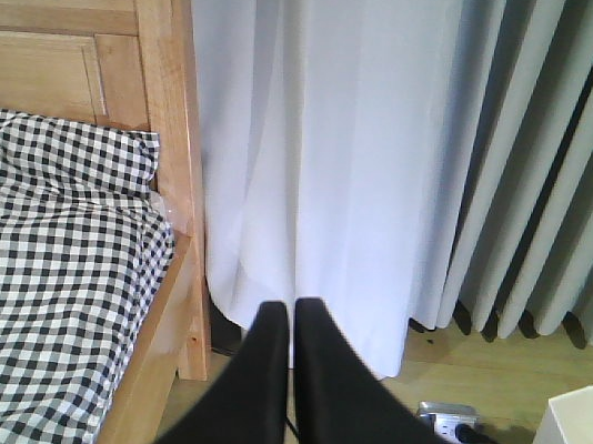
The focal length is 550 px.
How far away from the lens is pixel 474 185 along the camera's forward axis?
1.12 meters

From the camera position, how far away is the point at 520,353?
134.7cm

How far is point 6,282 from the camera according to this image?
68.3 centimetres

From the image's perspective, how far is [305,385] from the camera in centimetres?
9.2

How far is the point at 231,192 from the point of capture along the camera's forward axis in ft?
3.32

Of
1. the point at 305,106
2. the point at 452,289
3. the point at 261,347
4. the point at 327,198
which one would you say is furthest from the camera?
the point at 452,289

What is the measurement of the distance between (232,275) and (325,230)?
20.5 cm

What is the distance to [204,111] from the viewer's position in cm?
94.9

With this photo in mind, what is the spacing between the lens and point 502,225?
1.19 meters

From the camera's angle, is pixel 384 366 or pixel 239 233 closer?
pixel 239 233

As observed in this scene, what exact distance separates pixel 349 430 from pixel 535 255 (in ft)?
4.00

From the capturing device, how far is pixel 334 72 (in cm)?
86.9

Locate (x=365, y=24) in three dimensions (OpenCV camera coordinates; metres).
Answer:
(0.108, -0.308, 0.850)

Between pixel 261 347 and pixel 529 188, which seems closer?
pixel 261 347

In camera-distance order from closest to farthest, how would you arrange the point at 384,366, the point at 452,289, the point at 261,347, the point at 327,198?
the point at 261,347, the point at 327,198, the point at 384,366, the point at 452,289

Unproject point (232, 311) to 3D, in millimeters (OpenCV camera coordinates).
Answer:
(-123, 172, 1067)

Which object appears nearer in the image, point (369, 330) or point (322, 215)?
point (322, 215)

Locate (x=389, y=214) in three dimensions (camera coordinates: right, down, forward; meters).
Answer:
(0.169, -0.013, 1.005)

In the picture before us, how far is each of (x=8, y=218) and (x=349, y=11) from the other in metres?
0.57

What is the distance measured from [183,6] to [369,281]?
0.60 meters

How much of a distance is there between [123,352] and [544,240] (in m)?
0.88

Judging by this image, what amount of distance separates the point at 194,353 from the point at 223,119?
0.51 m

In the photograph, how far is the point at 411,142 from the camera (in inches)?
36.79
